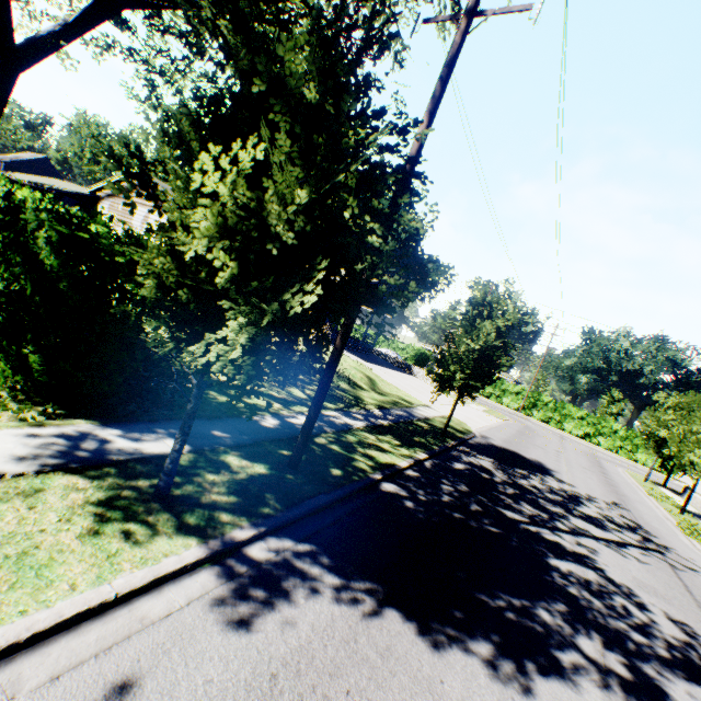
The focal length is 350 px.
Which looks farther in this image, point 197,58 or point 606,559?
point 197,58

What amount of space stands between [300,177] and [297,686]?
4.51 metres

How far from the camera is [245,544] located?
4.59 m

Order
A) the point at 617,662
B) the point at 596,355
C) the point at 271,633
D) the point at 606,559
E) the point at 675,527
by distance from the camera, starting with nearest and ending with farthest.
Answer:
the point at 271,633 → the point at 617,662 → the point at 606,559 → the point at 675,527 → the point at 596,355

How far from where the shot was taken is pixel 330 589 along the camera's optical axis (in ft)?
14.4

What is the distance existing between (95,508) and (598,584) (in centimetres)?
923

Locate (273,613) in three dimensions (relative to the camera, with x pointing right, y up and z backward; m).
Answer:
(-0.83, -2.83, -3.76)

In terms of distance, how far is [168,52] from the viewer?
12.4m

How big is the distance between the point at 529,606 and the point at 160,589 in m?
5.49

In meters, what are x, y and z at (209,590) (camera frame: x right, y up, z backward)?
(-1.50, -2.57, -3.74)

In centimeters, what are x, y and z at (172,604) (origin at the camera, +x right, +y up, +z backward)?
(-175, -250, -345)

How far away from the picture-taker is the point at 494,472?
1273 cm

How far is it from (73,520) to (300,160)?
14.3ft

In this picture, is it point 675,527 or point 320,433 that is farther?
point 675,527

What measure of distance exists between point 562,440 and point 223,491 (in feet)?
115

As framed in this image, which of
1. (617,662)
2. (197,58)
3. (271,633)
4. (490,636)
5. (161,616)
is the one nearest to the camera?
(161,616)

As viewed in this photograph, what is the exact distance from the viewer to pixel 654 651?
572 cm

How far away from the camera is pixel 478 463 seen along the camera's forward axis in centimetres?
1305

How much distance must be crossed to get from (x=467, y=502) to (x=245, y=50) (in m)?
9.66

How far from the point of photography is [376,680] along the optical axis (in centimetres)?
347

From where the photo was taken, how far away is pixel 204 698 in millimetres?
2795

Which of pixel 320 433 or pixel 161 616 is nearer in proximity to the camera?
pixel 161 616

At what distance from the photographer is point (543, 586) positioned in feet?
20.9
